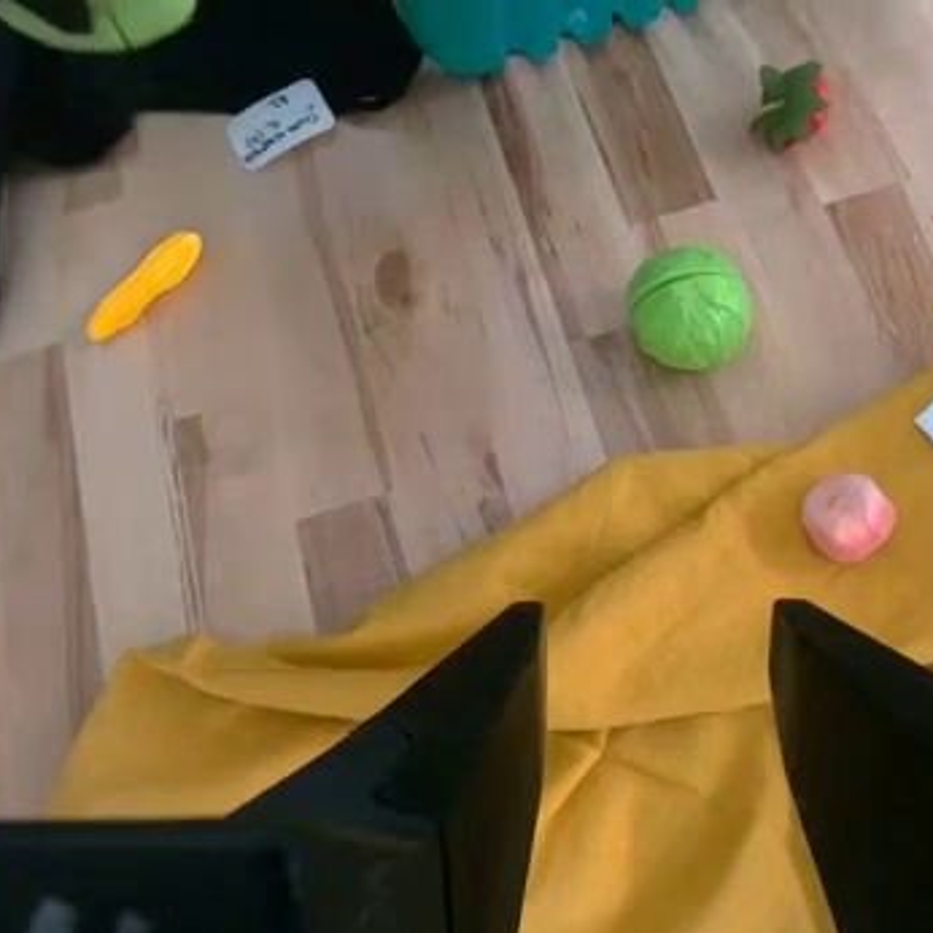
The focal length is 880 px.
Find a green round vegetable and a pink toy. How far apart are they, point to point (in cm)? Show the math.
Green round vegetable: at (691, 314), depth ≈ 34.5 cm
Pink toy: at (848, 508), depth ≈ 31.5 cm
Gap in the image plane ≈ 9.2 cm
Depth gap = 34.5 - 31.5 = 3.0 cm
Distance = √(gap in the image plane² + depth gap²) = √(9.2² + 3.0²) = 9.7 cm
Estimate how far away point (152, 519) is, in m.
0.369
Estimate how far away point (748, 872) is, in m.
0.305
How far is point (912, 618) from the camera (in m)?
0.318
